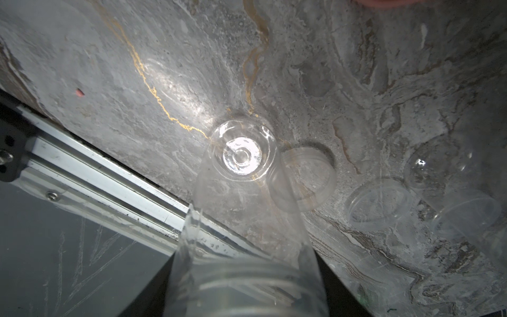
The camera is separated from the lid by 18.8 centimeters.
For the lid, the width is 4.4 centimeters.
